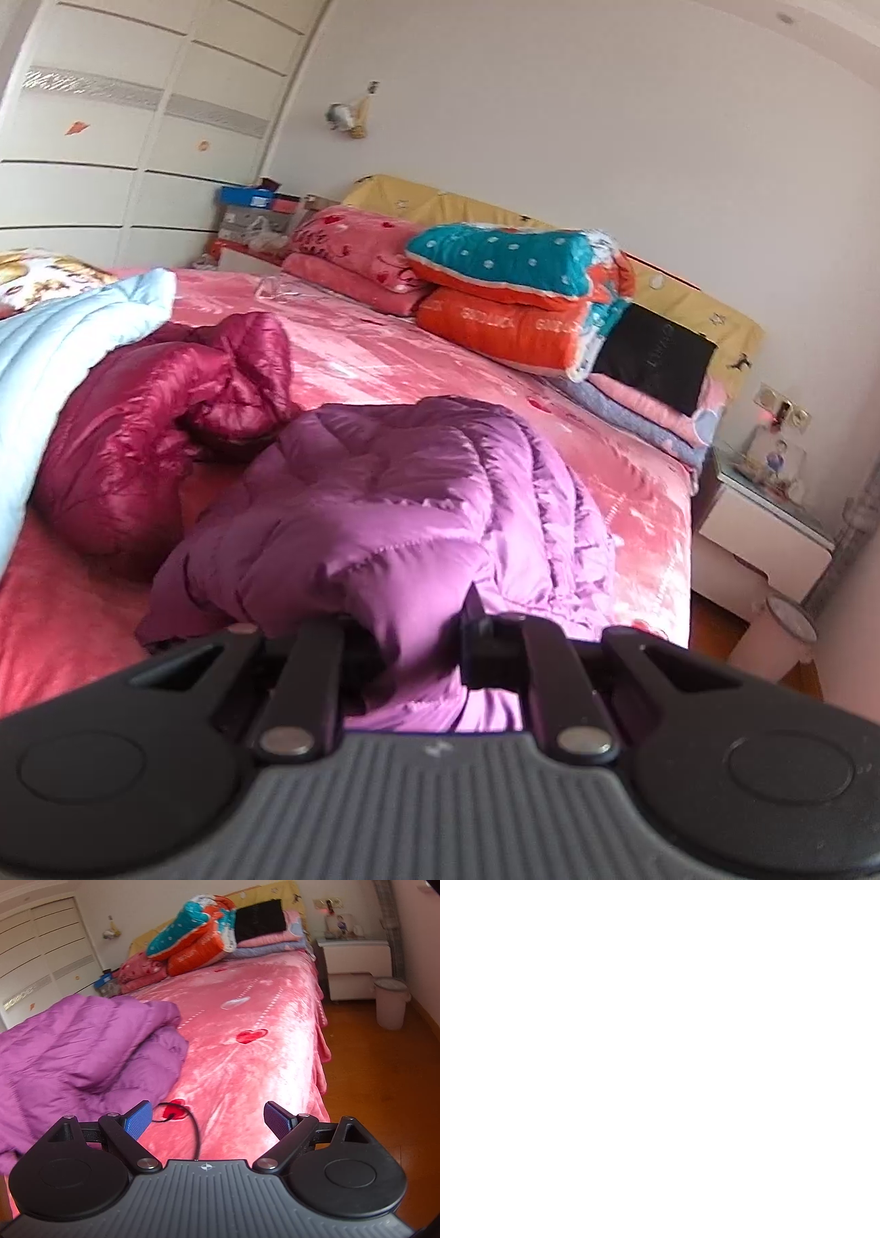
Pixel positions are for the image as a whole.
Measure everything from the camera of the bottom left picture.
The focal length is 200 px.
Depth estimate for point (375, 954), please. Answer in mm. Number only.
831
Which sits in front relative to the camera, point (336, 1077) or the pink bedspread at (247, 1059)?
pink bedspread at (247, 1059)
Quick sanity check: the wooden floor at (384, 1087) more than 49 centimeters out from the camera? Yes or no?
Yes.
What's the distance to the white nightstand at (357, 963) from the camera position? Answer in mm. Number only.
929
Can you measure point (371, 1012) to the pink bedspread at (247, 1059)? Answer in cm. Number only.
125.5
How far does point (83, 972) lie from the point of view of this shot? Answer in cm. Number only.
214.0
